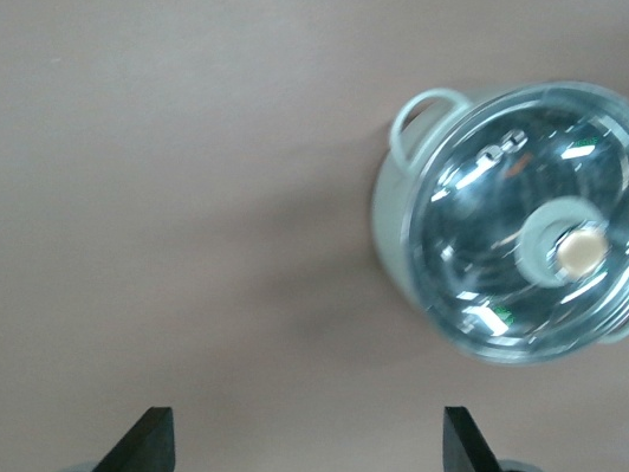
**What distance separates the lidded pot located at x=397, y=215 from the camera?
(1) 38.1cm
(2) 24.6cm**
1

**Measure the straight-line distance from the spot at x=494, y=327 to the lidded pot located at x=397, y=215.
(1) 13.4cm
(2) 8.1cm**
1

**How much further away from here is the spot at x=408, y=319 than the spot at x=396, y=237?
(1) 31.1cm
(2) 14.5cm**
2

